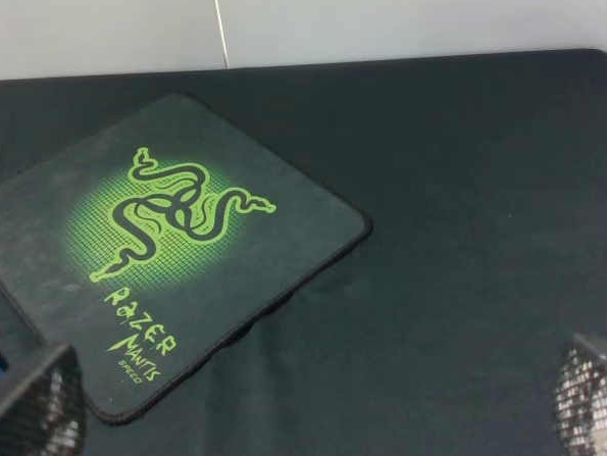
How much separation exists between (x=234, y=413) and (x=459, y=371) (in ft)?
0.481

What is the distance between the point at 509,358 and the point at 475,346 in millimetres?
22

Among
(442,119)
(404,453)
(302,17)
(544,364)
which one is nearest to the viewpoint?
(404,453)

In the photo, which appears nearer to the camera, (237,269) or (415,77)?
(237,269)

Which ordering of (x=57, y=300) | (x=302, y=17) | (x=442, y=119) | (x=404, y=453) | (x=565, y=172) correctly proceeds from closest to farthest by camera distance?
(x=404, y=453) < (x=57, y=300) < (x=565, y=172) < (x=442, y=119) < (x=302, y=17)

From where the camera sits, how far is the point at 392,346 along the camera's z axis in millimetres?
419

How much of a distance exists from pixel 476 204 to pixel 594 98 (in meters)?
0.188

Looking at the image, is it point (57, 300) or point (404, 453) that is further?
point (57, 300)

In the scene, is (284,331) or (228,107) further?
(228,107)

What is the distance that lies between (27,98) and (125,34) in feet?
0.401

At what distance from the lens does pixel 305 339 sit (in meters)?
0.426

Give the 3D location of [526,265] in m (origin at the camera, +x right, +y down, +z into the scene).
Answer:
(0.163, 0.028, 0.458)

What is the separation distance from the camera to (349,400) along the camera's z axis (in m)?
0.394

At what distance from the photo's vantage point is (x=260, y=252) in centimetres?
47.8

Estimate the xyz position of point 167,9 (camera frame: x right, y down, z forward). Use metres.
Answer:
(-0.133, -0.215, 0.614)

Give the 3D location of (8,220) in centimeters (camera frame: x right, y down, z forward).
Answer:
(-24.5, -0.6, 51.7)

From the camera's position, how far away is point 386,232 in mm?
489

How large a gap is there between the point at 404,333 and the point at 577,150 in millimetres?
246

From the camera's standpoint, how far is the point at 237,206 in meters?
0.513

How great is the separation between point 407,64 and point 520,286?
0.294 m

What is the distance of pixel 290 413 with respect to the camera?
39.0 centimetres

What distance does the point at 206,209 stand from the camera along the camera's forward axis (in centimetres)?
51.3

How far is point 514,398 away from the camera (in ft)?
1.280
